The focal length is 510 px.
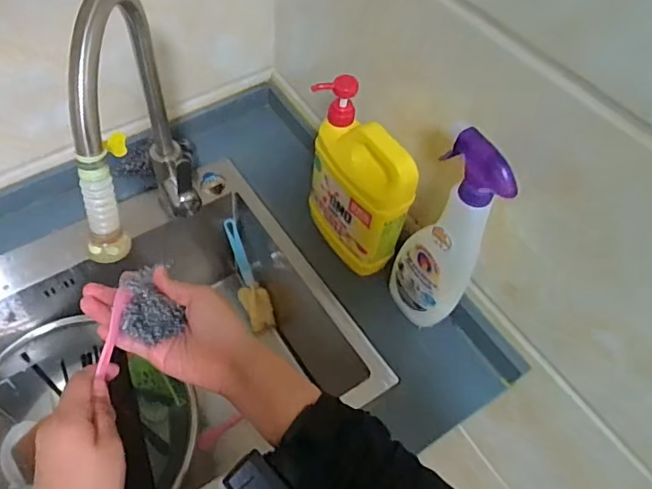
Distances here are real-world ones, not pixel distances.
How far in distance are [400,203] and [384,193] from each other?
23mm

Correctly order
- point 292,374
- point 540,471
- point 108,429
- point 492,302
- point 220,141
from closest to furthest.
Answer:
point 108,429, point 292,374, point 492,302, point 540,471, point 220,141

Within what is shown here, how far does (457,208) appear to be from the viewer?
0.538m

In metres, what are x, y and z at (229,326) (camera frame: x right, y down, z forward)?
(-0.077, 0.064, 0.400)

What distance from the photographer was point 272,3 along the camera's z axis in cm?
78.1

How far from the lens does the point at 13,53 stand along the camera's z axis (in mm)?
604

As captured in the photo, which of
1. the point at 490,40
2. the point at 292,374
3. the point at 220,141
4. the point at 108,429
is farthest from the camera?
the point at 220,141

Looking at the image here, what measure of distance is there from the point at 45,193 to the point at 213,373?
0.530m

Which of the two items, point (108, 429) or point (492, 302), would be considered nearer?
point (108, 429)

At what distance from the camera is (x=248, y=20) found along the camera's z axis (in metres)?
0.784

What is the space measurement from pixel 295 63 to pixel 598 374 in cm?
58.0

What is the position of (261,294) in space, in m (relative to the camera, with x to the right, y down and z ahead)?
(-0.115, 0.086, 0.890)

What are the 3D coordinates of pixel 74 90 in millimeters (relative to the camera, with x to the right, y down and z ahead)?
(-204, -125, 389)

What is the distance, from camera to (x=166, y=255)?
0.906 metres

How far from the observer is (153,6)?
26.36 inches

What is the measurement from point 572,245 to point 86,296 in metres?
0.449

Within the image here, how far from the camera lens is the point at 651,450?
22.08 inches

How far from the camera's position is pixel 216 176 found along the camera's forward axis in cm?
82.3

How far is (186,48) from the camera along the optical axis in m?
0.749

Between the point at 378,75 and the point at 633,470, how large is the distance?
1.712 ft

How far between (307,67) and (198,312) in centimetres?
50.2

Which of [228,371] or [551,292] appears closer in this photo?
[228,371]

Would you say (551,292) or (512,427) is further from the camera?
(512,427)
